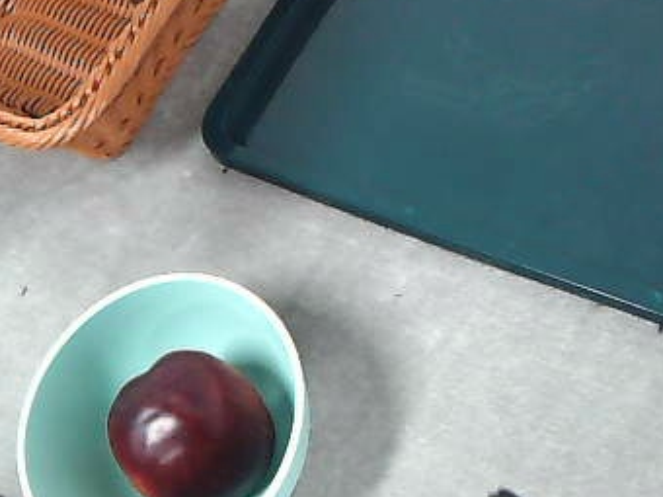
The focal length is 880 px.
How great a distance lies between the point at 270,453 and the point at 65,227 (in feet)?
0.629

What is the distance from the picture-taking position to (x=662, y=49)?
1.327ft

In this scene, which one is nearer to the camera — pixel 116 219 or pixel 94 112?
pixel 94 112

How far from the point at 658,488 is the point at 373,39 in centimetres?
25.2

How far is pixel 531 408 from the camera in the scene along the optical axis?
13.63 inches

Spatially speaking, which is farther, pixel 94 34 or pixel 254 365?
pixel 94 34

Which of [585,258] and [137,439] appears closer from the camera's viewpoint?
[137,439]

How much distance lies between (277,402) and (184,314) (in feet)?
0.174

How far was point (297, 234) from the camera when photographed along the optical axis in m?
0.415

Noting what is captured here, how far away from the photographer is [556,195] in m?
0.384

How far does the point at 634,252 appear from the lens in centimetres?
36.2

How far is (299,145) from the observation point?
43.7 cm

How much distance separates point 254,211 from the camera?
429mm

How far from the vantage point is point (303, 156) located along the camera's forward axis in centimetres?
43.3

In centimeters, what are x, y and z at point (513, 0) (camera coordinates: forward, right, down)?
(44.1, 8.6, -11.8)

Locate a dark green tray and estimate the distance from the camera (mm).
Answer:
[546, 102], 408 mm

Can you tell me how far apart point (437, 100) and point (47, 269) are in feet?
0.702

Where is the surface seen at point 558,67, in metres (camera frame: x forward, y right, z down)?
(0.415, 0.101, -0.081)
